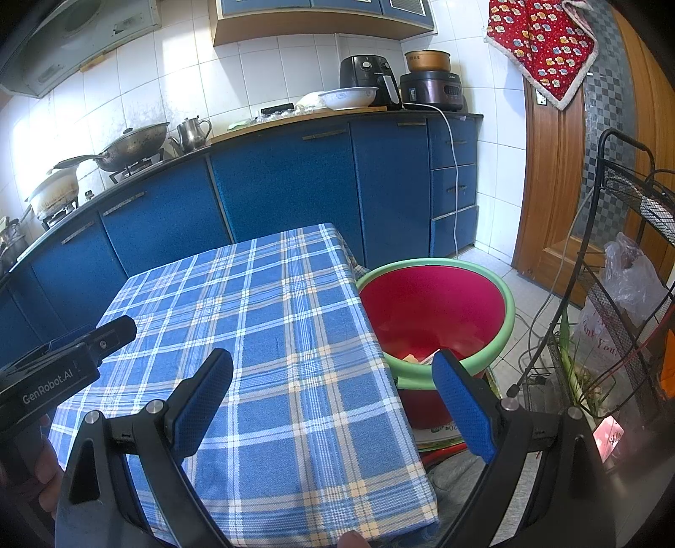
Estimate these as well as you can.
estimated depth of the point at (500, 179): 106.5 cm
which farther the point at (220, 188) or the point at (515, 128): The point at (515, 128)
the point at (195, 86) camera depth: 80.6 cm
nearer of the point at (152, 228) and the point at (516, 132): The point at (152, 228)
